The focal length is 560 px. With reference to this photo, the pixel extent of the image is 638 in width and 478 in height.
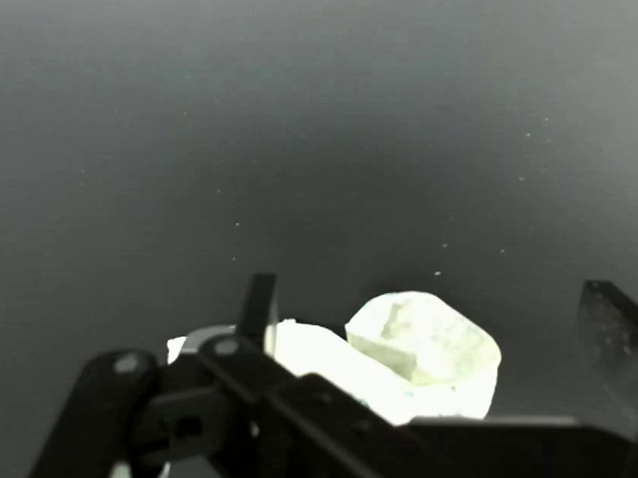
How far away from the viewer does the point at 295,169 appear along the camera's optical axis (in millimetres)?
230

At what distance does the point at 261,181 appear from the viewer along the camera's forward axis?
23.3 centimetres

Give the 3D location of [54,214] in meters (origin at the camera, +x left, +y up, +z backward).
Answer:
(0.115, 0.011, -0.244)

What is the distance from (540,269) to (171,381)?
17.6 cm

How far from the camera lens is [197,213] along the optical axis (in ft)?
0.786

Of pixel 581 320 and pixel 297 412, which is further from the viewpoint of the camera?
pixel 581 320

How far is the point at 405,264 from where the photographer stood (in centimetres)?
24.0

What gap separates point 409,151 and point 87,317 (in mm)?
165

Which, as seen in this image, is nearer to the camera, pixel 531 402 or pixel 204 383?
pixel 204 383

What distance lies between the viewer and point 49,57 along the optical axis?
221 millimetres

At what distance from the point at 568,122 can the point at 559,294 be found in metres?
0.074

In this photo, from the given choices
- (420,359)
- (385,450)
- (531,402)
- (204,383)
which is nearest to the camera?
(385,450)

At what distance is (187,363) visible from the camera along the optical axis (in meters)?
0.117

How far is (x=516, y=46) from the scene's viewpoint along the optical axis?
0.678 feet

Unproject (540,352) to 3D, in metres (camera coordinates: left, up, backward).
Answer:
(-0.099, -0.051, -0.250)

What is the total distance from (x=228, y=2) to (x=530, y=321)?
18.2 centimetres

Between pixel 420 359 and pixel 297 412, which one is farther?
pixel 420 359

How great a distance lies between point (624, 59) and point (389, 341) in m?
0.142

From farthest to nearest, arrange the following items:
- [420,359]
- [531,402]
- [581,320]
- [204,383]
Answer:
[531,402] → [420,359] → [581,320] → [204,383]

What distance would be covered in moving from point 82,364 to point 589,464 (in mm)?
243

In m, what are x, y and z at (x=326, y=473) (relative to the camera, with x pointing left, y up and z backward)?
(-0.001, -0.035, -0.083)

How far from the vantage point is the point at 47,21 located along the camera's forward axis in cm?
21.6

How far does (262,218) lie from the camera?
0.781 feet
